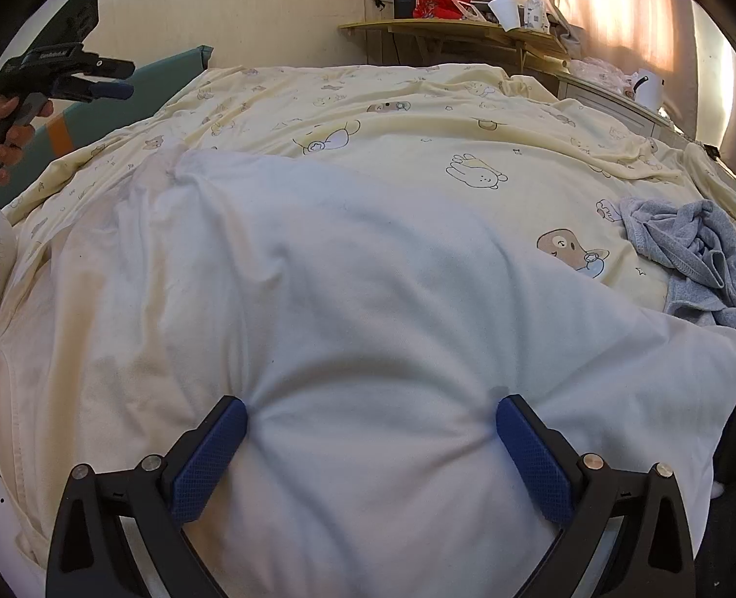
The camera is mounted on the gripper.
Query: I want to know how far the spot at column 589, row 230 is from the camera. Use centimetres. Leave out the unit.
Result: 16.9
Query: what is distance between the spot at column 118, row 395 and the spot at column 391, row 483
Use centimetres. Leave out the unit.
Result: 12.9
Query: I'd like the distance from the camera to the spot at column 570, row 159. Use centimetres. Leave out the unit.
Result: 23.9
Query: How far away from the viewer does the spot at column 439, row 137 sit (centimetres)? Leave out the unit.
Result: 25.6
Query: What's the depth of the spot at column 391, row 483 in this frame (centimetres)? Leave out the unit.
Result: 8.5
